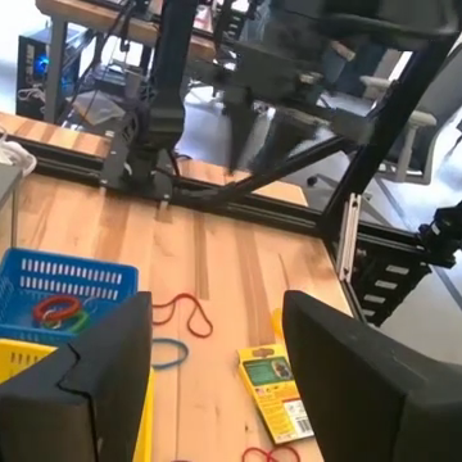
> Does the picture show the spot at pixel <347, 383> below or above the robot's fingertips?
below
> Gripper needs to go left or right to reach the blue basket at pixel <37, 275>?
left
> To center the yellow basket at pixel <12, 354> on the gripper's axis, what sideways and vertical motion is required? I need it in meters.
left by 0.172, down by 0.181
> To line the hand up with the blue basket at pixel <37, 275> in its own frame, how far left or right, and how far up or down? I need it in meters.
left by 0.187, down by 0.159
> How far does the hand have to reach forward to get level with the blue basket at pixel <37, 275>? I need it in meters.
0.351
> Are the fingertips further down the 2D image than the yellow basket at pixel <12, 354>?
no
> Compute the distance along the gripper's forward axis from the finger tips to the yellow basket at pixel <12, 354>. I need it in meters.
0.227
